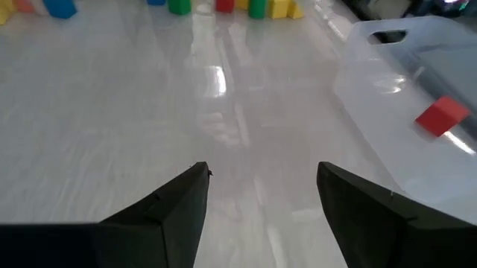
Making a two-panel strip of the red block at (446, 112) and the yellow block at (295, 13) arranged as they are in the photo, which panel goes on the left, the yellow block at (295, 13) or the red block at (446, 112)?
the yellow block
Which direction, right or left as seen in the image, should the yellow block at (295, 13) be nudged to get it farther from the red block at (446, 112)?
left
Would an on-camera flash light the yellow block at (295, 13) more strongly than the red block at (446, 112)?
no
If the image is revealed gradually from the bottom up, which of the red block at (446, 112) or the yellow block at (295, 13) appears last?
the yellow block
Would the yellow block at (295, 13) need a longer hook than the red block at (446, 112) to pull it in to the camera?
yes
